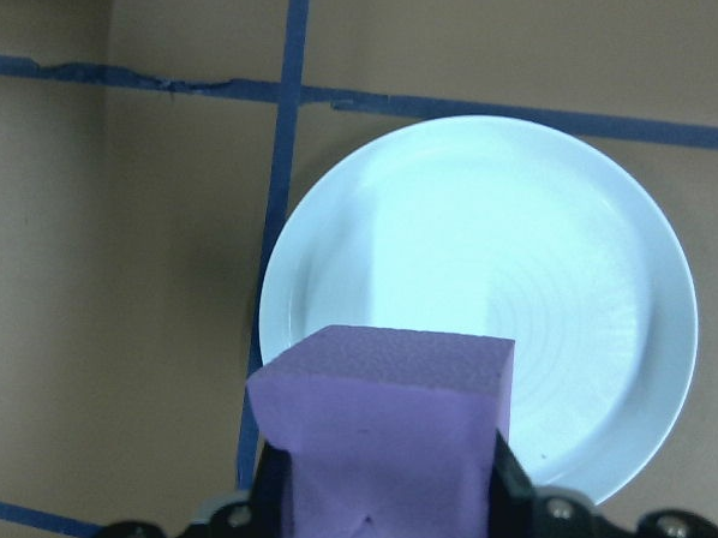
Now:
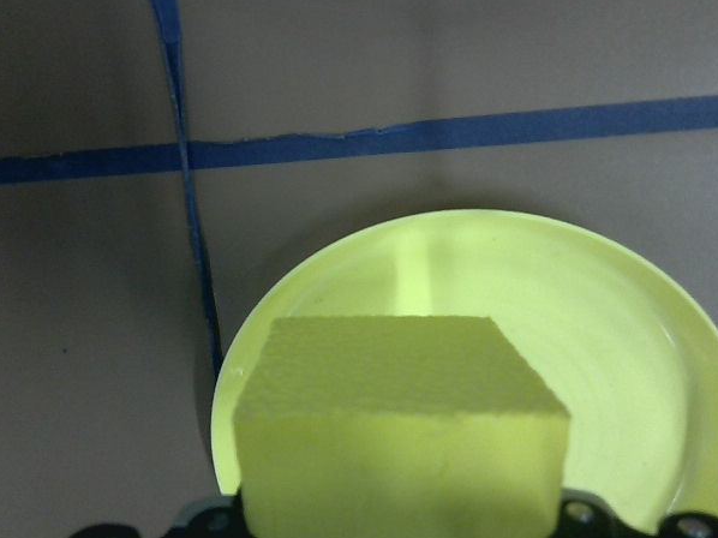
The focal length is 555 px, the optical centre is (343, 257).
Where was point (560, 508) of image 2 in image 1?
on the gripper
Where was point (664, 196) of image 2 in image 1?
out of view
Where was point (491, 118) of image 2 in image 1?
out of view
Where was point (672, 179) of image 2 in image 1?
out of view
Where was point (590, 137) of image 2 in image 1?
out of view
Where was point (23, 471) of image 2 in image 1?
out of view
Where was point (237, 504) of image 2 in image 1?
on the gripper
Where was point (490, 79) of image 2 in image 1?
out of view
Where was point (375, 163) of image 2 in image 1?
out of view
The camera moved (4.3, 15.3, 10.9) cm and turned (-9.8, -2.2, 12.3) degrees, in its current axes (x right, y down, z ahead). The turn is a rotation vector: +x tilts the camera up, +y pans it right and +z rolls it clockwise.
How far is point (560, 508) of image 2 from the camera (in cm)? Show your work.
In image 1: it moves with the camera, so can't triangulate
Depth ≈ 11.3 cm
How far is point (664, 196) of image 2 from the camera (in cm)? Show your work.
In image 1: out of view, so can't triangulate
Depth ≈ 19.6 cm
